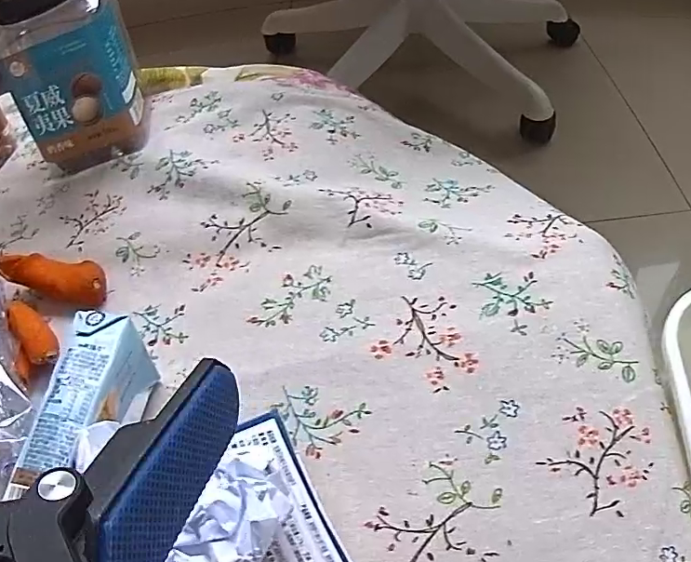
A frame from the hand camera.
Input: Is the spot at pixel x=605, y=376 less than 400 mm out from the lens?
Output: Yes.
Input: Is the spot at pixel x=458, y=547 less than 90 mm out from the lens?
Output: No.
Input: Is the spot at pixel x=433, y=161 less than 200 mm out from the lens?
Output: No.
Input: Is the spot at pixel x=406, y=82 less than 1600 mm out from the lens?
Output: Yes.
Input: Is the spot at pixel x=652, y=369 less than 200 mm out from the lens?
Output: No.
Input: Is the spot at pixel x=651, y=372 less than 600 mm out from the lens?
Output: Yes.
